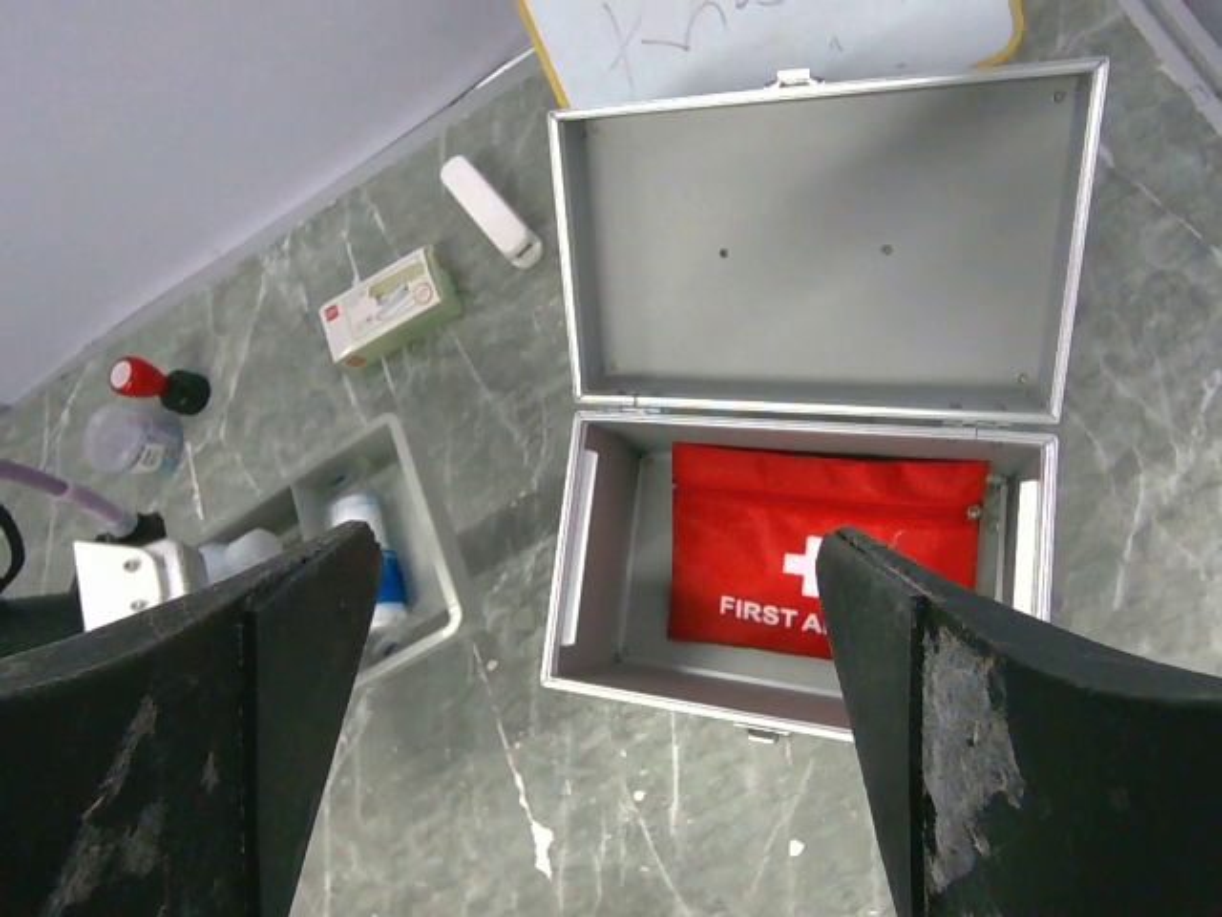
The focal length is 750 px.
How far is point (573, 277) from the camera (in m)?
0.420
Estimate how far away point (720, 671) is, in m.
0.508
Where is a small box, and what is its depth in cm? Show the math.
Location: (808, 266)
Edges: (575, 393), (1060, 400)
Size in the image = sqrt((1060 - 575)**2 + (400 - 393)**2) = 485 px
Actual size ~ 25.2 cm
Distance from the camera = focal length * actual size / size in the image = 750 * 25.2 / 485 = 39.0 cm
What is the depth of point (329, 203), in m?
0.694
